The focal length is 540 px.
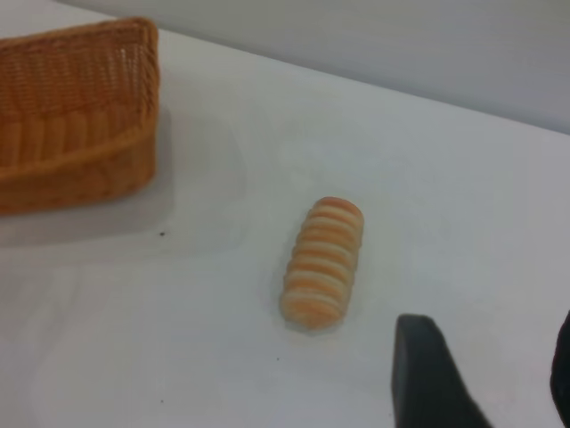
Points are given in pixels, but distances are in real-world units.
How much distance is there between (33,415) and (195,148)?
1.081 feet

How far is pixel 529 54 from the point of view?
2.168 ft

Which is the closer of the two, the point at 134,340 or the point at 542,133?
the point at 134,340

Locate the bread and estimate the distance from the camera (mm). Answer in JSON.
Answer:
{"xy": [323, 262], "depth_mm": 504}

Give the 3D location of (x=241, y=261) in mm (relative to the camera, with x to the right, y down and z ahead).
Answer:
(-39, 43, 545)

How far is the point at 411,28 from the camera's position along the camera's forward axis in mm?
686

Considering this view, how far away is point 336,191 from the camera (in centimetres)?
61.6

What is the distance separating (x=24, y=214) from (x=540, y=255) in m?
0.540

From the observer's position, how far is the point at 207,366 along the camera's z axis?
1.552ft

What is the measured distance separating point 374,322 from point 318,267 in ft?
0.252

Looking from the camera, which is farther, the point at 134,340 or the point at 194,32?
the point at 194,32

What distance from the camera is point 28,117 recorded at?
61.8 cm

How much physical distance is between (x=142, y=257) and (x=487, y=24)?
482 mm

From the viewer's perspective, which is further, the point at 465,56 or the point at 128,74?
the point at 465,56

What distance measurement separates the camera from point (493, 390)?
0.482 m

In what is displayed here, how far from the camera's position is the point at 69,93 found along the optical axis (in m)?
0.608

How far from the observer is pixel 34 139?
61.2cm

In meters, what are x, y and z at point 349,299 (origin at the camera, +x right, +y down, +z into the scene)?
(0.065, 0.076, 0.510)
